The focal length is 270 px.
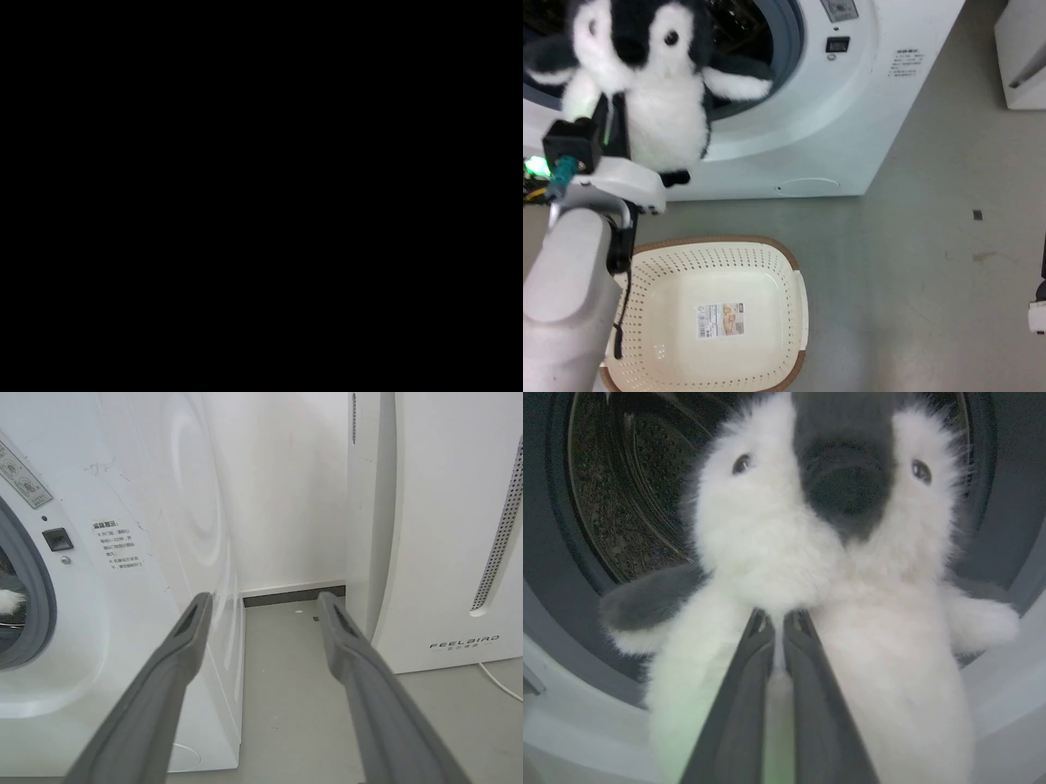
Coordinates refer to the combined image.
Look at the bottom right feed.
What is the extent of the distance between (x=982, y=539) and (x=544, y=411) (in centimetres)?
29.0

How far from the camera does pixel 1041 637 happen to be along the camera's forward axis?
0.192m

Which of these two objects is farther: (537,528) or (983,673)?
(983,673)

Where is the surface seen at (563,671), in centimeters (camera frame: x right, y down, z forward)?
(-16.6, 6.3, 19.7)

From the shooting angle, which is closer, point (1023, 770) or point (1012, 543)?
point (1012, 543)

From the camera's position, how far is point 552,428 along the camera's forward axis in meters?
0.150

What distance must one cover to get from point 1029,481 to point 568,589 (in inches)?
11.70

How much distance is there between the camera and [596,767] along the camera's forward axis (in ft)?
0.790

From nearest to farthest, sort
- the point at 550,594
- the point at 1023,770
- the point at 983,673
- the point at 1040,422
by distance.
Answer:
the point at 1040,422
the point at 550,594
the point at 983,673
the point at 1023,770

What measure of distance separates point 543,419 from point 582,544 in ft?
0.283

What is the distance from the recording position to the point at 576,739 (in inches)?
9.00

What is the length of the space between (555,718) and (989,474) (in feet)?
1.261

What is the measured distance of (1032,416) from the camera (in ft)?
0.417

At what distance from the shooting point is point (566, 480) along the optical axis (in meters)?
0.175

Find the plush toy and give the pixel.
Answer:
(822, 556)

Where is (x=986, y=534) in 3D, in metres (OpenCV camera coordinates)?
(0.145, -0.039, 0.187)

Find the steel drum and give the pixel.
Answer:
[618,500]

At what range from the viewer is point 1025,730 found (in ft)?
0.764

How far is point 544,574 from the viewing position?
0.163 m

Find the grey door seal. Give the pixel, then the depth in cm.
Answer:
(1027, 500), 15.0 cm
